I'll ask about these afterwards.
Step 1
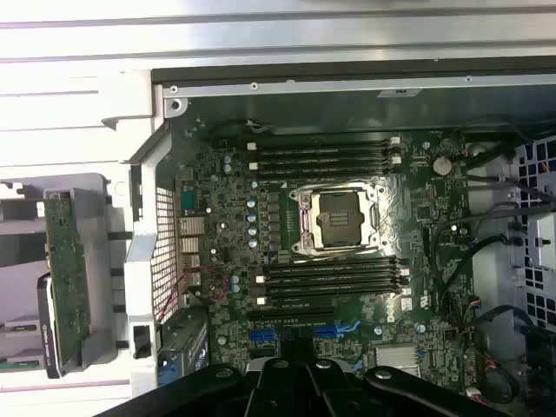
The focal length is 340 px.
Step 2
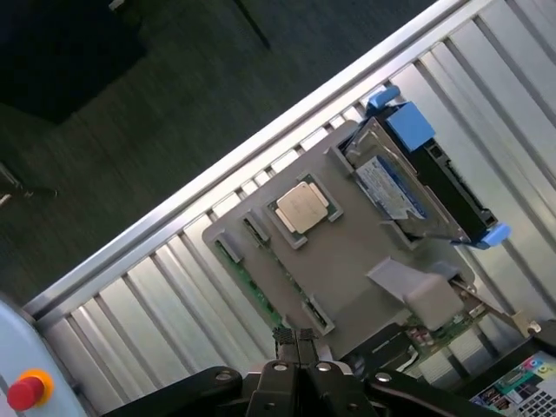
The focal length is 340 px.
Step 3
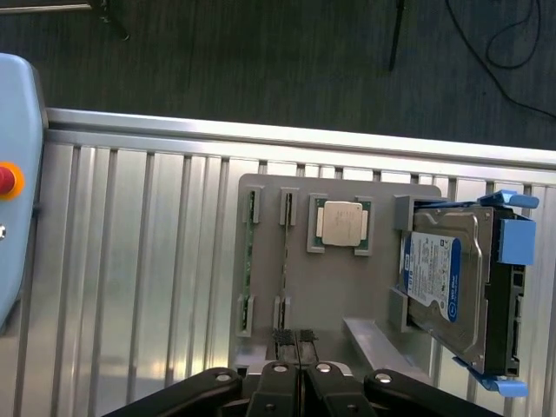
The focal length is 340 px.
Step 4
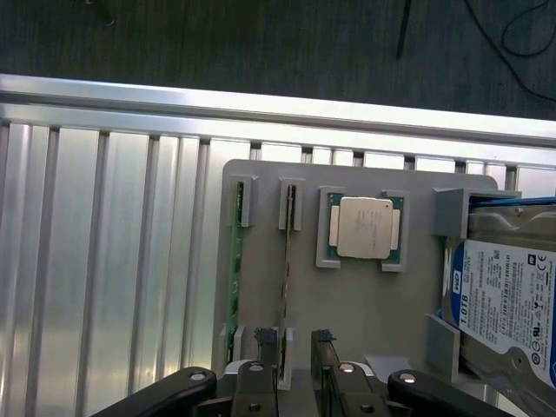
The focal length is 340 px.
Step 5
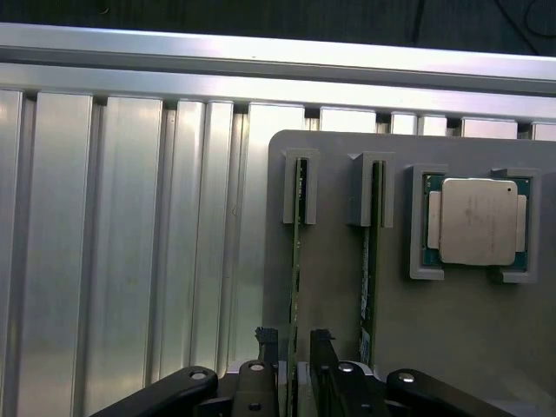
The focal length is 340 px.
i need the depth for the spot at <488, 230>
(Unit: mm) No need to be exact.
168 mm

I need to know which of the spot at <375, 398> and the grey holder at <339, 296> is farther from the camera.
the grey holder at <339, 296>

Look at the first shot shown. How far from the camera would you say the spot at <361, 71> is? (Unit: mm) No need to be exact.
216 mm

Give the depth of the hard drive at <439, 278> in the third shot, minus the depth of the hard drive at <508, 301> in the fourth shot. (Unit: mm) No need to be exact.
80 mm

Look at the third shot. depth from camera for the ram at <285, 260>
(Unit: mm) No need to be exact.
347 mm

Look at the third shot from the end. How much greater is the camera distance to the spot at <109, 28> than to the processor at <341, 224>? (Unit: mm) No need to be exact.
871 mm

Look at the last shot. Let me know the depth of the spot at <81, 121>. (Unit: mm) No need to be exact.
190 mm

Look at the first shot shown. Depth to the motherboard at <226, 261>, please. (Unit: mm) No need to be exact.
357 mm

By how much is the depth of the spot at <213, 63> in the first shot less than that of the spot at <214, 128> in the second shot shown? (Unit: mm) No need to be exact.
857 mm

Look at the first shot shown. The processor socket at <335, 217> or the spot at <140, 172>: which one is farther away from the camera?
the processor socket at <335, 217>

